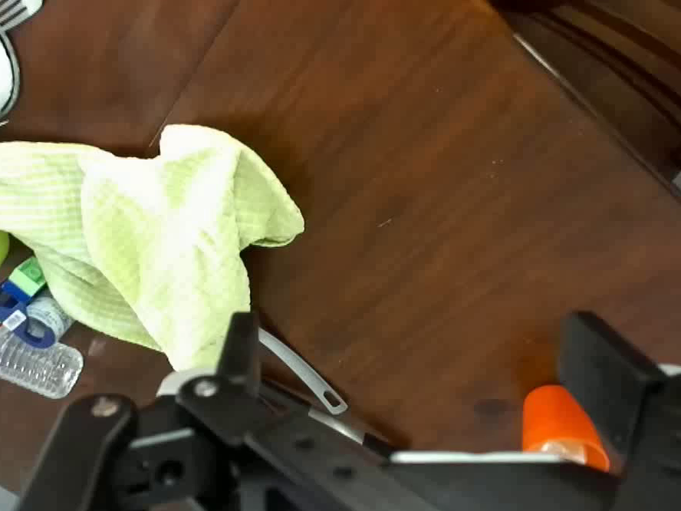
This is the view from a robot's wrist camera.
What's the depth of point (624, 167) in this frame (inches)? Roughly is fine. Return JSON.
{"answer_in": 19}

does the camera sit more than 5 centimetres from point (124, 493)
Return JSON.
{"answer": true}

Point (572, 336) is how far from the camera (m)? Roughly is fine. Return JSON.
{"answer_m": 0.16}

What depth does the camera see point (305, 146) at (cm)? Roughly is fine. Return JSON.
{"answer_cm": 51}

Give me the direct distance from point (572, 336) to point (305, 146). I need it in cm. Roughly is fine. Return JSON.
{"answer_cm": 39}

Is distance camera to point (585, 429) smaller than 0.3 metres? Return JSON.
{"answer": false}

